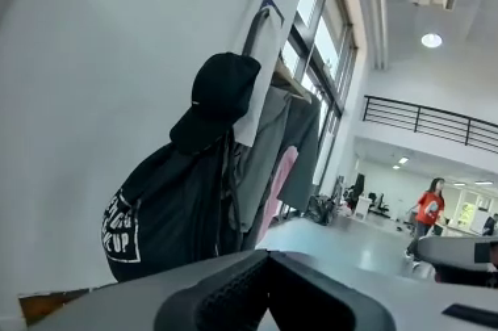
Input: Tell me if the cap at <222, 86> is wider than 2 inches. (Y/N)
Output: Y.
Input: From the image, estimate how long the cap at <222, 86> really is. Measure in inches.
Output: 9.3 inches.
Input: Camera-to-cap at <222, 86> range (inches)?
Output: 15.0 inches.
